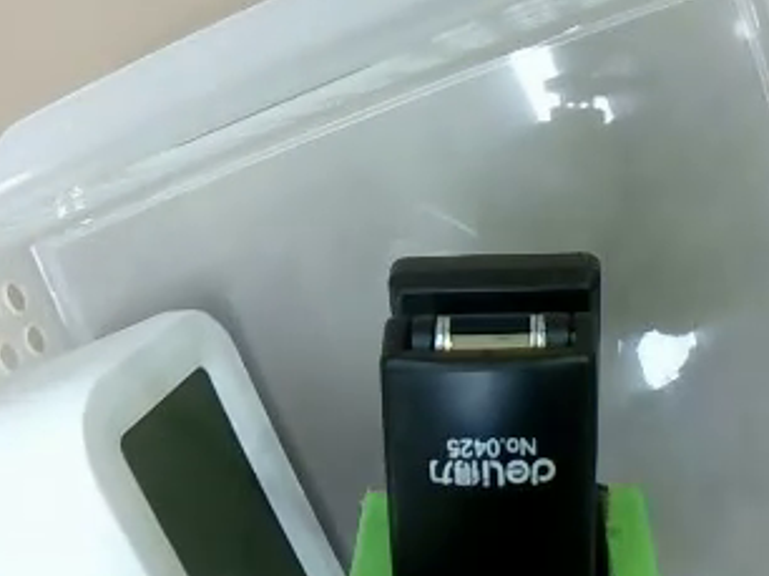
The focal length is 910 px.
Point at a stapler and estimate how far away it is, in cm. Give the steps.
Location: (493, 506)
Edge pixels: (393, 547), (594, 547)
Size in pixels = 594 - 393 = 201 px
True size: about 2.7 cm
Depth = focal length * true size / size in pixels = 910 * 2.7 / 201 = 12.2 cm
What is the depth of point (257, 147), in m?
0.21
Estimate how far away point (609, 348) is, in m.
0.21
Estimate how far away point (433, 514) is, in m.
0.12
